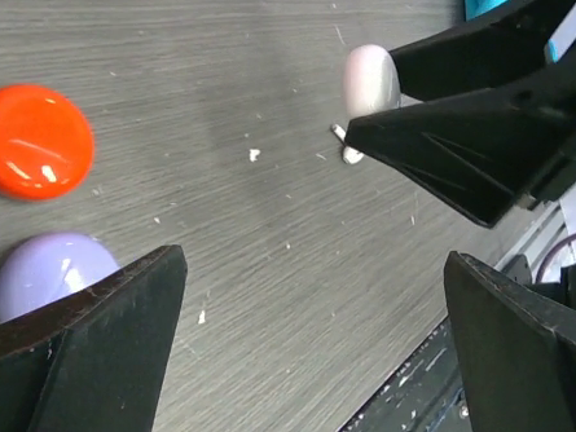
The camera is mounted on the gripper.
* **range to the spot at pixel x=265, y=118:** 0.34m
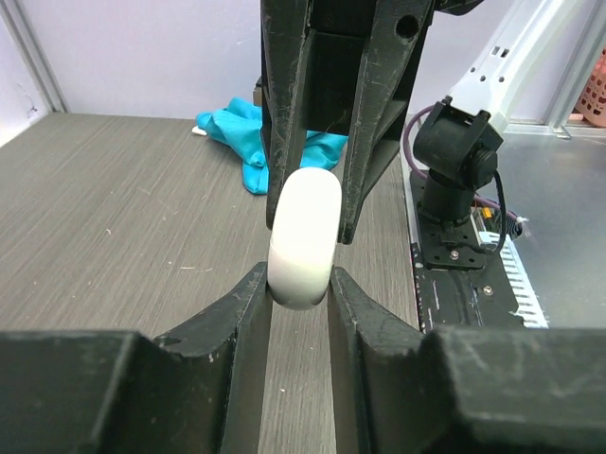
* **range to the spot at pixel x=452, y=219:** 0.47m
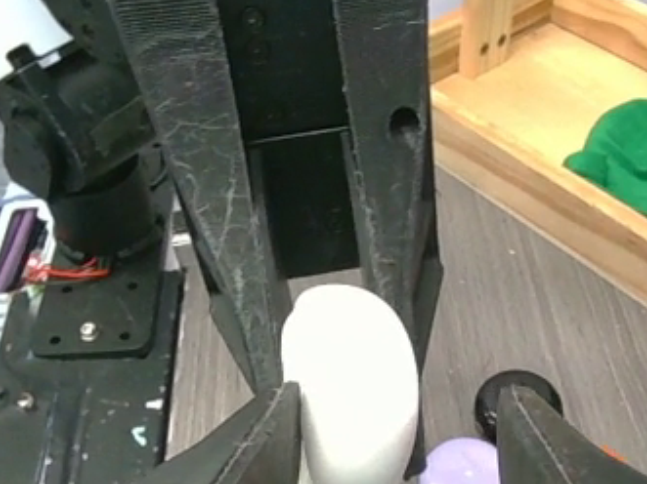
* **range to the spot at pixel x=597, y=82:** 0.64m
